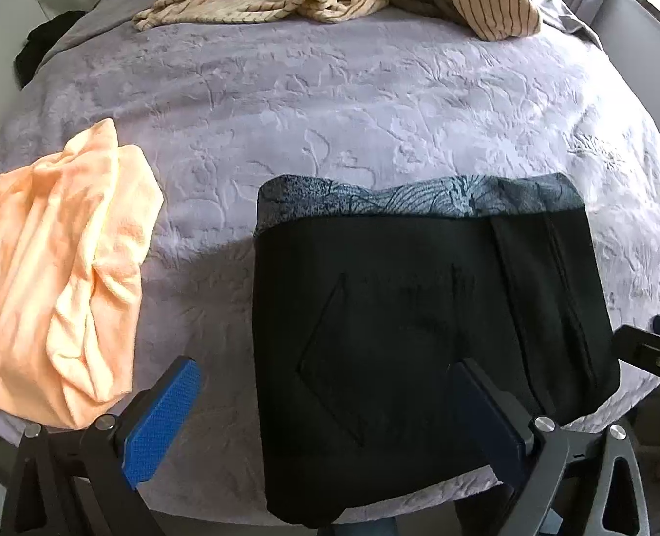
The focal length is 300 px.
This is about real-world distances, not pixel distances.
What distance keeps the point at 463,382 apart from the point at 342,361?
7.5cm

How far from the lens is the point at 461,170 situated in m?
0.28

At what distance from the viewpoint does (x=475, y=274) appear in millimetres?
189

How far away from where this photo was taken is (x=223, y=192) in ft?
0.83

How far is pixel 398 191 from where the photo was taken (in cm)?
18.3

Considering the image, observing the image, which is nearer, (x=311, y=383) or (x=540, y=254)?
(x=311, y=383)

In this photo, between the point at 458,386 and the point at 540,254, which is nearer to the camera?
the point at 458,386

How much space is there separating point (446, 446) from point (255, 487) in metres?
0.15

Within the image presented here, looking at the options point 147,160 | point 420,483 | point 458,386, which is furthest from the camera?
point 147,160

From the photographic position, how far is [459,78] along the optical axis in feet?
1.05

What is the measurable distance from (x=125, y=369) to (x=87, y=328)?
53 mm

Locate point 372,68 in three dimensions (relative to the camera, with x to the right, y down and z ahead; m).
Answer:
(0.055, -0.250, 0.315)

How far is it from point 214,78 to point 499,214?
0.35 m

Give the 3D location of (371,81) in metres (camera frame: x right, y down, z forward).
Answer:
(0.051, -0.223, 0.308)

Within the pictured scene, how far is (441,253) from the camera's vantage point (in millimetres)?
188

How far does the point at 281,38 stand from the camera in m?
0.33

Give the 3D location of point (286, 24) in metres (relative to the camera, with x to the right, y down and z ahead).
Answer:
(-0.065, -0.383, 0.354)

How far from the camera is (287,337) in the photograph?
156mm

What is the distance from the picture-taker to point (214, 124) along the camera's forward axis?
28.4cm

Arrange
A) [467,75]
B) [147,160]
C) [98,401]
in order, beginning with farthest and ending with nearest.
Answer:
[467,75]
[147,160]
[98,401]

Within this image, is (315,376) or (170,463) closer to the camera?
(315,376)

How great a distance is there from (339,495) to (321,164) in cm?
25.9

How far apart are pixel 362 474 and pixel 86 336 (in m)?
0.24
